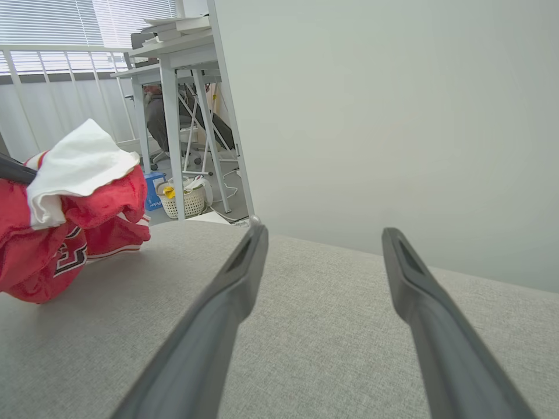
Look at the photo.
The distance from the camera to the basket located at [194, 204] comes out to 142.7 centimeters.
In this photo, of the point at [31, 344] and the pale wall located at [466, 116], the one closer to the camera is the point at [31, 344].
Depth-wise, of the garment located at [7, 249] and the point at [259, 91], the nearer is the garment located at [7, 249].
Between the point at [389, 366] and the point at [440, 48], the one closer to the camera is the point at [389, 366].
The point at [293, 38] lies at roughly 51.8 centimeters from the camera.
